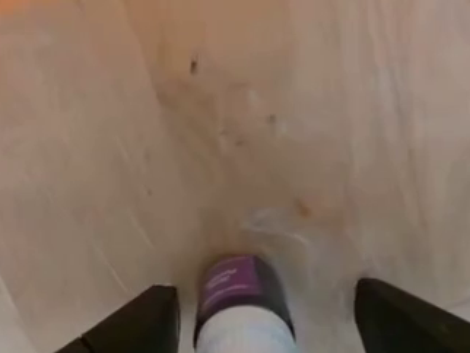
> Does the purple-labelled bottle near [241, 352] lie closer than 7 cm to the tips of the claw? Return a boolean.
true
